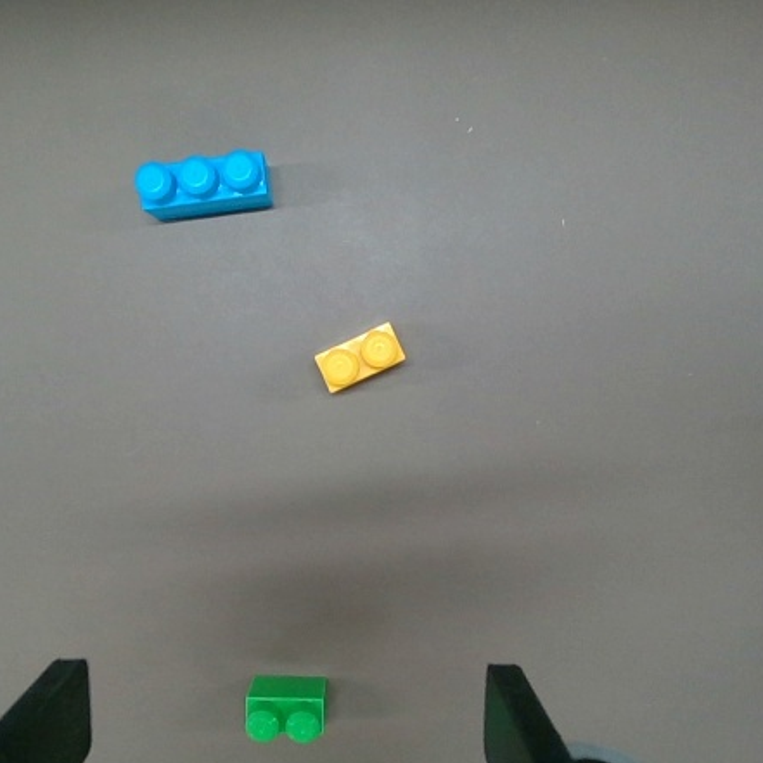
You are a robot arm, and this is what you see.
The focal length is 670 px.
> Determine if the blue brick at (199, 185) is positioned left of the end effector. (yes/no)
yes
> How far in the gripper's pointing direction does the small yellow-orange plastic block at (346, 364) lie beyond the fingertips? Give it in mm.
around 339 mm
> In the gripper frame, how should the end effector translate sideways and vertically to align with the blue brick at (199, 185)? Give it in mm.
left: 87 mm / up: 204 mm
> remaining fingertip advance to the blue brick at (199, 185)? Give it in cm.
around 33.5 cm
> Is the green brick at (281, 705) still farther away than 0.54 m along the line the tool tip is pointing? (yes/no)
no
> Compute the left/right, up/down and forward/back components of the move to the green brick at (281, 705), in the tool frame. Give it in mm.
left: 32 mm / down: 192 mm / forward: 349 mm
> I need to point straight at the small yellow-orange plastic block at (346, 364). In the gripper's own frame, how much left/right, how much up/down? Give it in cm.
right: 1.9 cm / up: 7.6 cm
